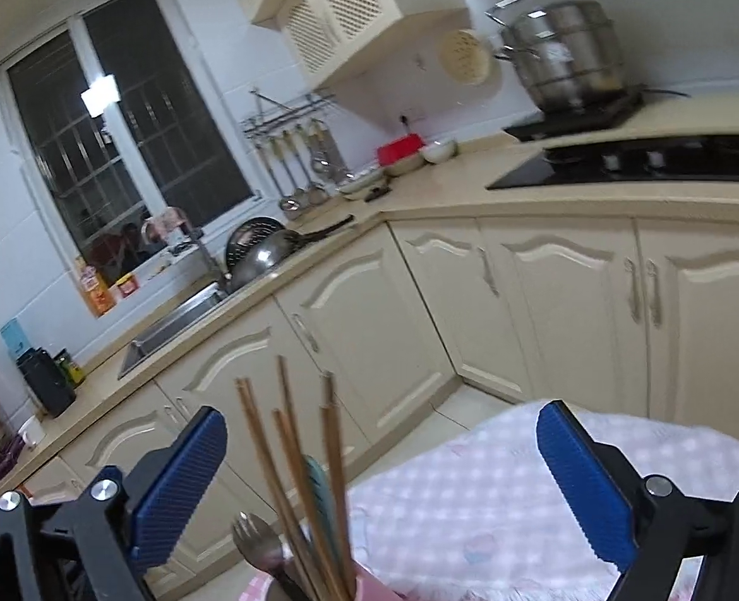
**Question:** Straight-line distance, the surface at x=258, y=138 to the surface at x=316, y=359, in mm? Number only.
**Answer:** 987

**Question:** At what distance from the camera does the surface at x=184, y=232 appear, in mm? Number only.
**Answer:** 1340

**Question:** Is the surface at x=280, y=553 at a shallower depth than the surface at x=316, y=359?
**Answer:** yes

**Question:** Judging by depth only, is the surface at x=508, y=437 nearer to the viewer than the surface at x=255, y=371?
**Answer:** yes

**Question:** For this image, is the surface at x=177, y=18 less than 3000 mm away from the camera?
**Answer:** yes

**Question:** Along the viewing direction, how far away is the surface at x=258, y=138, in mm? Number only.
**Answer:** 1525

